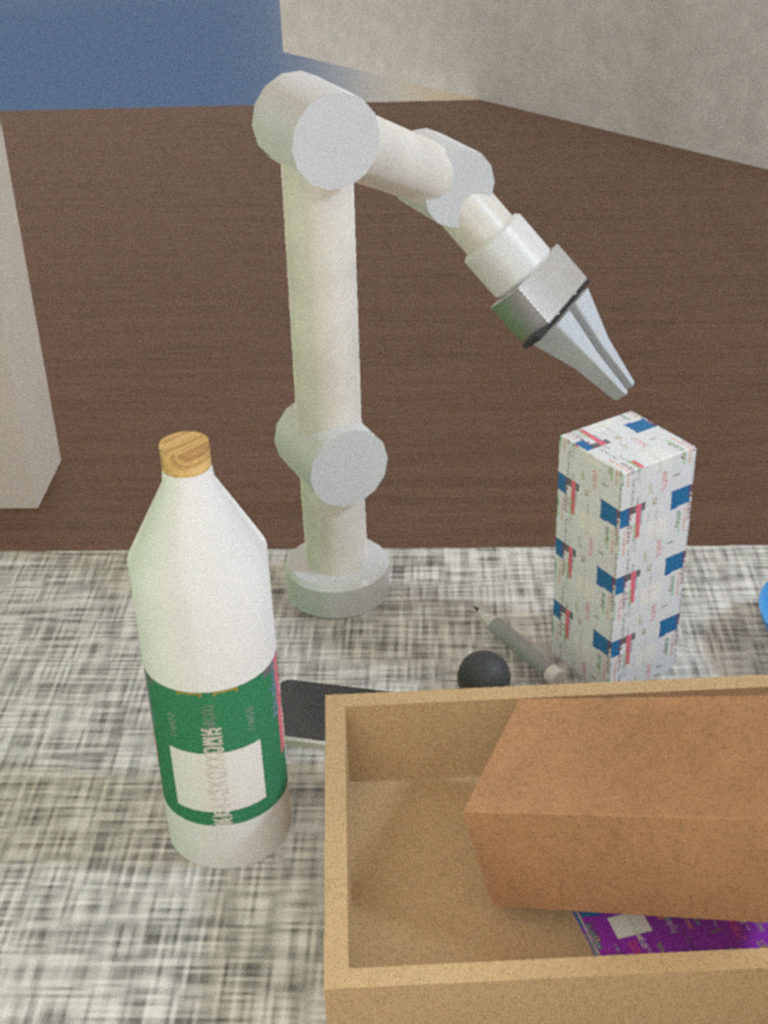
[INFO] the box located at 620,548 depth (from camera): 101.5 cm
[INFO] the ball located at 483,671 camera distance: 106.0 cm
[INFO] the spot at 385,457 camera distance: 113.3 cm
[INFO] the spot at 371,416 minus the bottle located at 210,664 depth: 210.3 cm
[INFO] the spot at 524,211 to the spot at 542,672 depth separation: 296.0 cm
